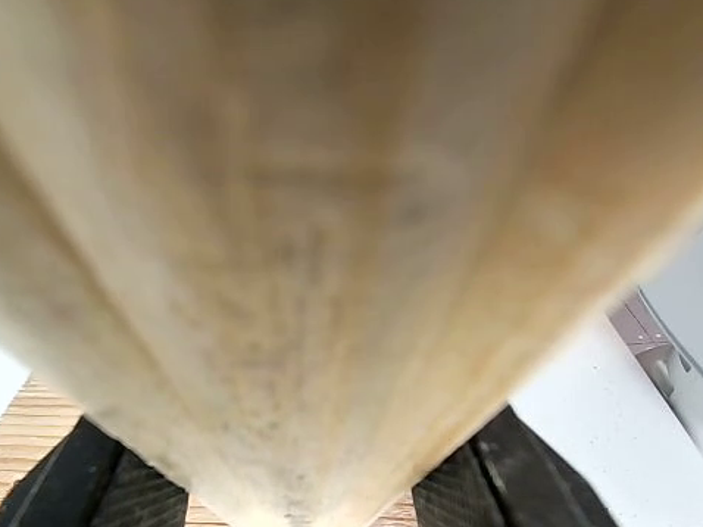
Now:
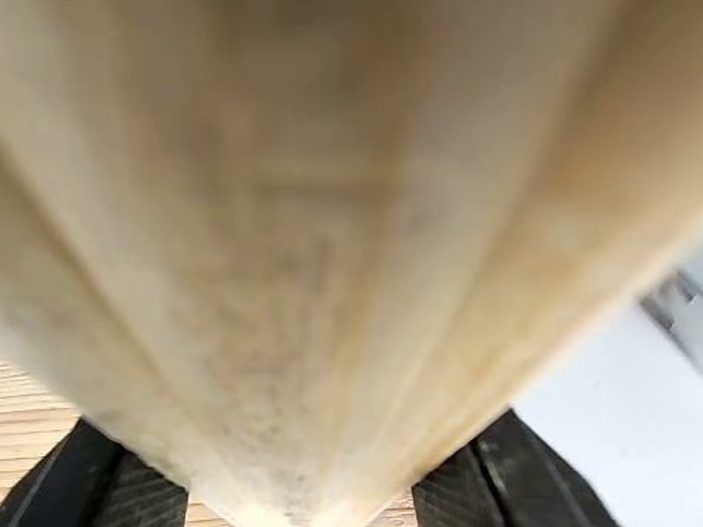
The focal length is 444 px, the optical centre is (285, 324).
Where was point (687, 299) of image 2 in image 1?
[685, 370]
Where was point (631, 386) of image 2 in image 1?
[622, 444]
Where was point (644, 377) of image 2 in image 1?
[636, 437]
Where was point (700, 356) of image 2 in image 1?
[697, 429]
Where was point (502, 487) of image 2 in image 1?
on the gripper
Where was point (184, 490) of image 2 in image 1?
on the gripper
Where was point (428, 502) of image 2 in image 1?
on the gripper
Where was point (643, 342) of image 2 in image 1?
[639, 404]
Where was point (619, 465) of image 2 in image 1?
hidden
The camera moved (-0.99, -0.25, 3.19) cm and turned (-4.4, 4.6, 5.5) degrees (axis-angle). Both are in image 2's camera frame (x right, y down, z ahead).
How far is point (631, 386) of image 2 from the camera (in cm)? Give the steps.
Same point in image 1: (622, 444)
Lens distortion: small
With the camera's turn undone = (622, 444) rotated by (4.4, -4.6, -5.5) degrees = (572, 374)
Shift in x = 572 − 631 = -59 px
Pixels from centre = 572 − 285 = 287 px
Depth = (focal length × move right − pixels from centre × move ahead) ÷ shift = (444 × (-0.99) − 287 × 3.19) ÷ (-59) = (-439.56 − 915.53) ÷ (-59) = -1355.09 ÷ (-59) = 23.0 cm
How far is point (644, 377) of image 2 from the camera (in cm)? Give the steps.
Same point in image 1: (636, 437)
Lens distortion: small
With the camera's turn undone = (636, 437) rotated by (4.4, -4.6, -5.5) degrees = (584, 366)
Shift in x = 584 − 644 = -60 px
Pixels from centre = 584 − 285 = 299 px
Depth = (focal length × move right − pixels from centre × move ahead) ÷ shift = (444 × (-0.99) − 299 × 3.19) ÷ (-60) = (-439.56 − 953.81) ÷ (-60) = -1393.37 ÷ (-60) = 23.2 cm
